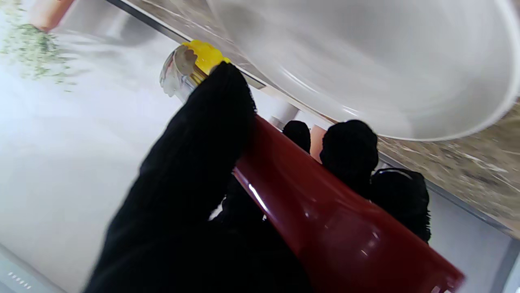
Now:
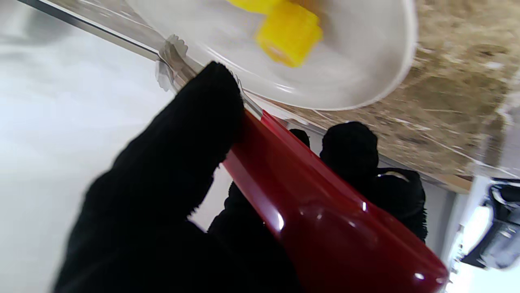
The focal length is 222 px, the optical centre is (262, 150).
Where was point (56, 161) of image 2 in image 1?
[128, 146]
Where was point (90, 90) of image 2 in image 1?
[163, 89]
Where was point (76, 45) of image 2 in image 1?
[157, 48]
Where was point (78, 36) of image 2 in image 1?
[161, 41]
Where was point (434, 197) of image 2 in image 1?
[493, 242]
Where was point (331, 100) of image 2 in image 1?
[398, 128]
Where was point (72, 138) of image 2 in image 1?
[143, 128]
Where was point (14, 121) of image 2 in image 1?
[101, 108]
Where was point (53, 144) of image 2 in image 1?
[128, 132]
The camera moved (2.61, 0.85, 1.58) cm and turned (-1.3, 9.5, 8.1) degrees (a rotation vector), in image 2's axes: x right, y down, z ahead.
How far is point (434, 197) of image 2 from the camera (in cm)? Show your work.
Match in image 1: (493, 242)
Lens distortion: too large to triangulate
Estimated depth ≈ 62.9 cm
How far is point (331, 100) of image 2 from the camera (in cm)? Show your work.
Match in image 1: (398, 128)
Lens distortion: small
With the camera's turn undone = (398, 128) rotated by (1.3, -9.5, -8.1) degrees = (348, 110)
Disparity in x = 348 - 331 = 17 px
Pixels from centre = 348 - 262 = 86 px
Depth = (focal length * move right - pixels from centre * move ahead) / disparity = (222 * 2.61 - 86 * 1.58) / 17 = (579.42 - 135.88) / 17 = 443.54 / 17 = 26.1 cm
